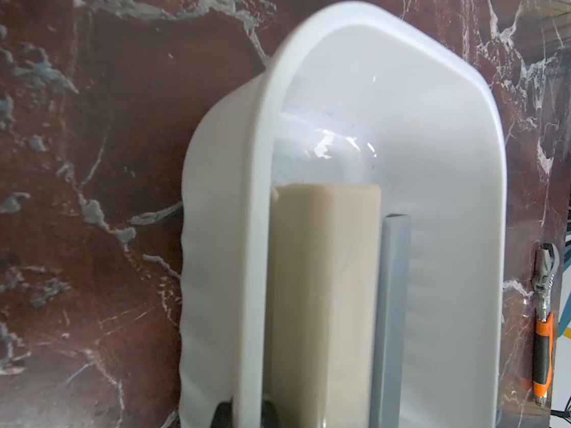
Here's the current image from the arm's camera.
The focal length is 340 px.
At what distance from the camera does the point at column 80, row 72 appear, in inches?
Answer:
approximately 4.3 inches
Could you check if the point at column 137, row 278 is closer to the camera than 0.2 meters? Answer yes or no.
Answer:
yes
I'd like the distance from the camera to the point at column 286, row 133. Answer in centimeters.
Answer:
approximately 16.3 centimeters
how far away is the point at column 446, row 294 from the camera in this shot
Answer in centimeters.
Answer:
approximately 20.2 centimeters
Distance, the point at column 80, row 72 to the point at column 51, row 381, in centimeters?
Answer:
approximately 10.1 centimeters
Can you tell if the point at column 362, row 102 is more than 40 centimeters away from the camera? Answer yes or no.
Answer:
no
